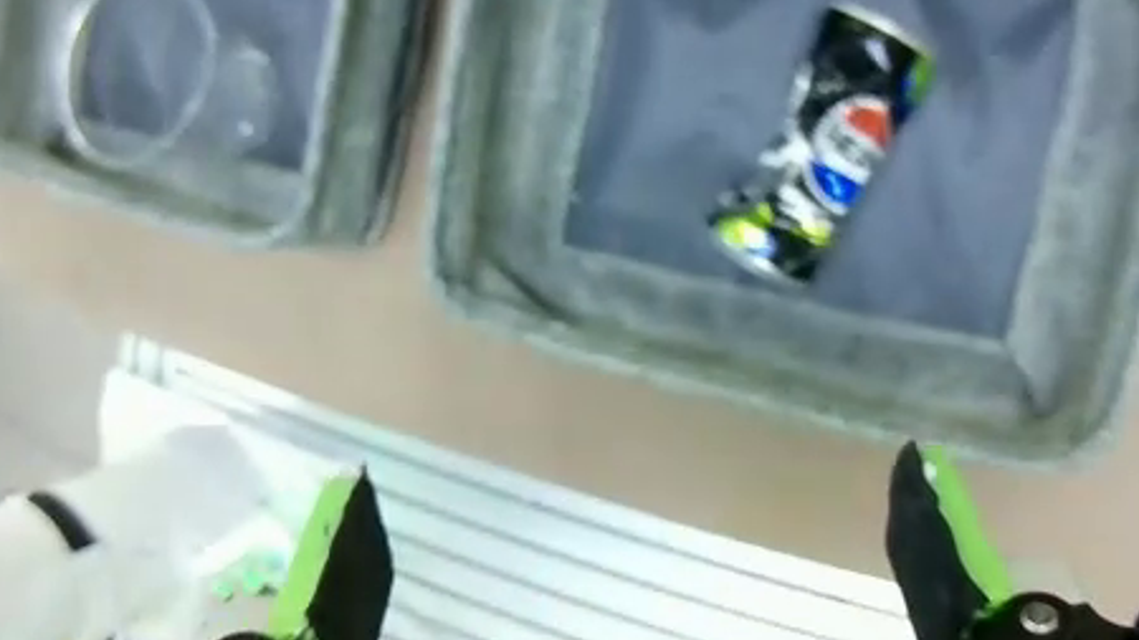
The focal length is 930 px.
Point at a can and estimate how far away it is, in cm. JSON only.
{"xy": [826, 140], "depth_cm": 36.2}
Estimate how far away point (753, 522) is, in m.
0.421
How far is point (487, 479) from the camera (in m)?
0.617
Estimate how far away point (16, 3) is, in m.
0.480
